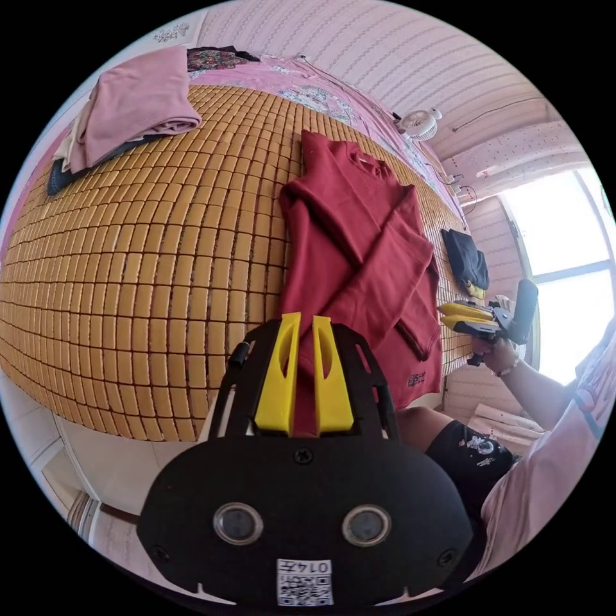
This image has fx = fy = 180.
From where the picture was taken, the point at (229, 253) is about 211 millimetres away.
Checking the point at (437, 224) against the point at (414, 269), the one with less depth is the point at (414, 269).
Straight-line distance, the point at (414, 269) to the point at (303, 197): 290 millimetres.
